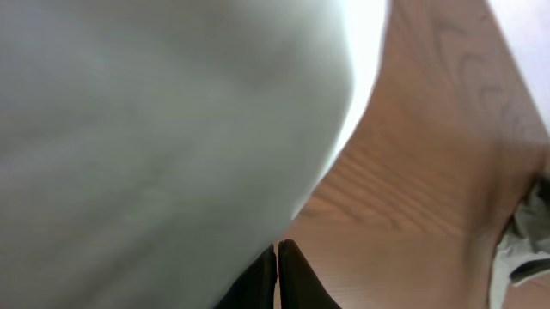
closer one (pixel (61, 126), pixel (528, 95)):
pixel (61, 126)
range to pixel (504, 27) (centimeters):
44.6
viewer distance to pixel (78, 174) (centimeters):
16.9
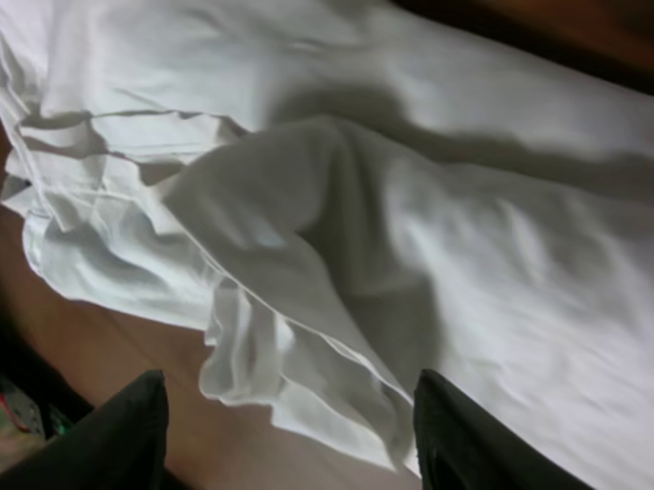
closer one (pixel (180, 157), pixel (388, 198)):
pixel (388, 198)
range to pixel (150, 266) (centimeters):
21.3
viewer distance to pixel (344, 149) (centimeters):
13.9
